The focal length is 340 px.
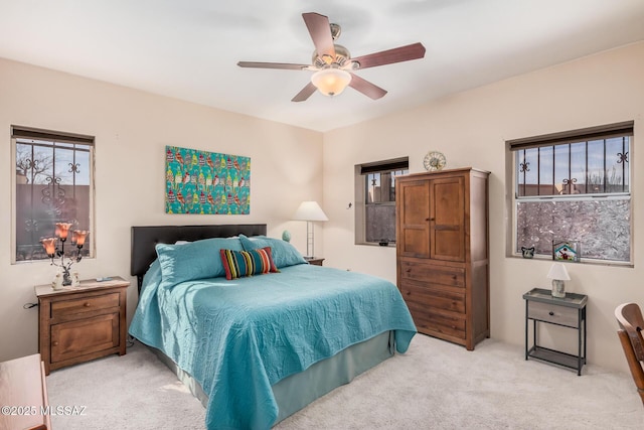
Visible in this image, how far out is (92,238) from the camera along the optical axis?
133 inches

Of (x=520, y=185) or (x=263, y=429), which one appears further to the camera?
(x=520, y=185)

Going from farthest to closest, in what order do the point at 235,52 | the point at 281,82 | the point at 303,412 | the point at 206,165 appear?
the point at 206,165, the point at 281,82, the point at 235,52, the point at 303,412

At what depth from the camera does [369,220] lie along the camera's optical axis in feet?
16.5

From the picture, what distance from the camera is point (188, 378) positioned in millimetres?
2527

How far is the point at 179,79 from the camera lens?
3.33 metres

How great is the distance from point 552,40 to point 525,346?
2.57m

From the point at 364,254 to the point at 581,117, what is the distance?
2.86 metres

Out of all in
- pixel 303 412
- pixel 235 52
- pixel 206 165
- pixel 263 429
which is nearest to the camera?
pixel 263 429

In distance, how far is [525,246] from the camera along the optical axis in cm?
351

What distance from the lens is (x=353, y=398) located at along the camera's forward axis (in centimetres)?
241

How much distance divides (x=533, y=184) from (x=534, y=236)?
20.5 inches

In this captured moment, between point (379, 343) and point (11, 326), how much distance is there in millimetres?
3205

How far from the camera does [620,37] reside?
2613mm

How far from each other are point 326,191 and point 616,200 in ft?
11.5

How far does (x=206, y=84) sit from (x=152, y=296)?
213 centimetres

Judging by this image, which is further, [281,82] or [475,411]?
[281,82]

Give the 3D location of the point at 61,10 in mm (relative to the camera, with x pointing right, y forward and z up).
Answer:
(-1712, 2227, 1345)

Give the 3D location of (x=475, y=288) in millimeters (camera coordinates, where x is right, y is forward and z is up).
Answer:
(1528, 3369, -732)

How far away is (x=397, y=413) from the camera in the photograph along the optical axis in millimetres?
2236

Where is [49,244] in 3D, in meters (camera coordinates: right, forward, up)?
(-2.36, 2.94, -0.25)

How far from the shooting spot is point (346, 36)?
8.36 ft

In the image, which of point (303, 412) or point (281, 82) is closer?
point (303, 412)
